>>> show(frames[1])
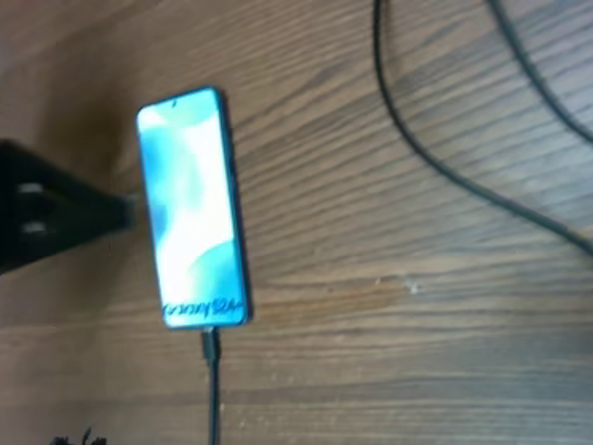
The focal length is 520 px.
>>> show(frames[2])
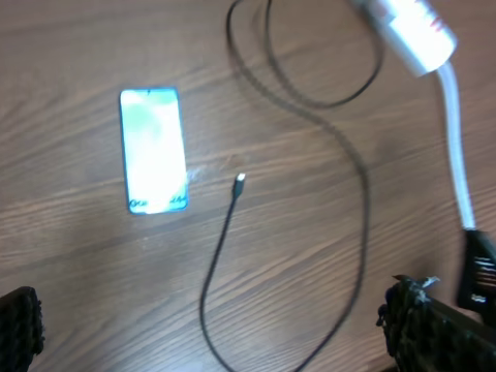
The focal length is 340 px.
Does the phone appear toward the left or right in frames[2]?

Left.

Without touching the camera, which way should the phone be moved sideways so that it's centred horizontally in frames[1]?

Right.

